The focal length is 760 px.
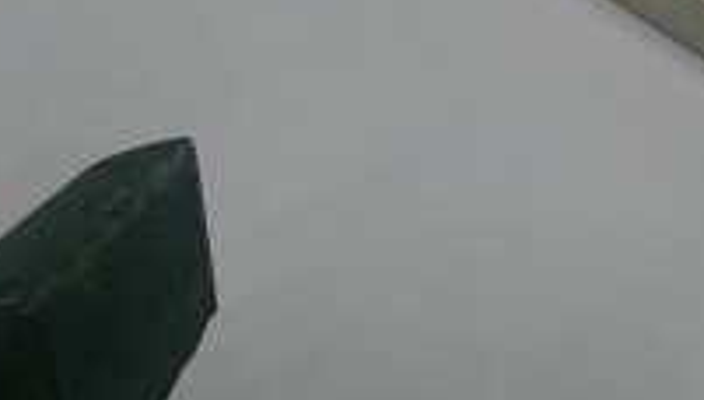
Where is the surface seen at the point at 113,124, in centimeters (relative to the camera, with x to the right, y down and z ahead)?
(-6.3, -2.0, 21.5)

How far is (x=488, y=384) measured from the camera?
15.8cm

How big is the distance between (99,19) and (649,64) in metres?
0.174

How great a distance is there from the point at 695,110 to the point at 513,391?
0.115 m

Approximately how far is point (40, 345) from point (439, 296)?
116 millimetres

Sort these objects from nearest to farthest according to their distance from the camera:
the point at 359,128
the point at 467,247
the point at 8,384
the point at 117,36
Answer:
the point at 8,384 → the point at 467,247 → the point at 359,128 → the point at 117,36

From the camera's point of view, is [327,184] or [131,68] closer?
[327,184]

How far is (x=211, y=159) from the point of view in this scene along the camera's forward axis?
0.205m

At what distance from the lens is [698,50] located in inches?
9.35

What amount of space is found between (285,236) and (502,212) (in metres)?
0.055

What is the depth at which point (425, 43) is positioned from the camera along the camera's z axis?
0.240m

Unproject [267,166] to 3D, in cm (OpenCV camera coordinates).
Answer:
(-2.1, -0.9, 20.3)

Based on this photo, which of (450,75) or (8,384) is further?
(450,75)

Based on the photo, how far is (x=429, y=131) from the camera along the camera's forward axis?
21.2 cm

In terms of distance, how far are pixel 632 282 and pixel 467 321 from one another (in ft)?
0.139

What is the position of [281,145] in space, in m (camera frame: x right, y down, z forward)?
(-0.018, -0.015, 0.209)

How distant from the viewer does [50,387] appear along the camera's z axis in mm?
70

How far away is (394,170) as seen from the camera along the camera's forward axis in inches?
7.95

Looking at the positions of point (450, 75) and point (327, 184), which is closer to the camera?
point (327, 184)

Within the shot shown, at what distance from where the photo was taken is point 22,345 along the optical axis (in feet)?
0.224

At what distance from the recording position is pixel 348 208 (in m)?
0.192

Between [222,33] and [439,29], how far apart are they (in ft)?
0.223

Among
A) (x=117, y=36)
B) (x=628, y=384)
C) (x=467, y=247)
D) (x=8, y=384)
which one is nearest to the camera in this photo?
(x=8, y=384)
